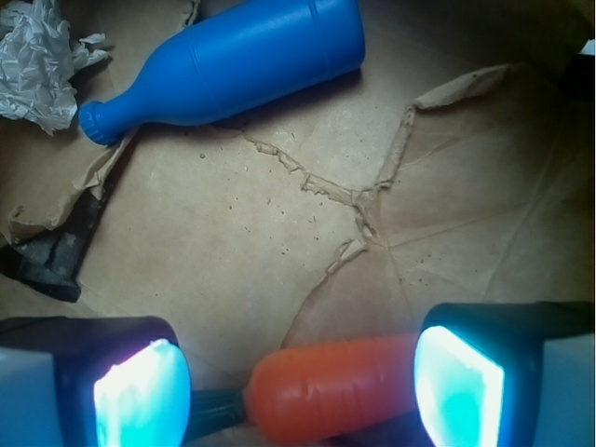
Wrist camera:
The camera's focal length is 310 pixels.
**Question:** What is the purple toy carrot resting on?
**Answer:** The carrot is orange, not purple; it rests on brown paper.

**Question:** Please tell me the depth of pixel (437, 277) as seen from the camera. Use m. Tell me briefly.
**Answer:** About 0.111 m.

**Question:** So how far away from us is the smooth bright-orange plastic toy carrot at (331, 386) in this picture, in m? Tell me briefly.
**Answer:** About 0.092 m from the camera.

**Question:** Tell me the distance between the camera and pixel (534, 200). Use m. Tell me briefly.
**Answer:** Its depth is about 0.099 m.

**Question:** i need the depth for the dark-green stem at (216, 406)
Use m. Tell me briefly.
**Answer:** Depth: 0.116 m.

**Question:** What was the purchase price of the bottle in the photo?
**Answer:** The purchase price of the bottle cannot be determined from the photo.

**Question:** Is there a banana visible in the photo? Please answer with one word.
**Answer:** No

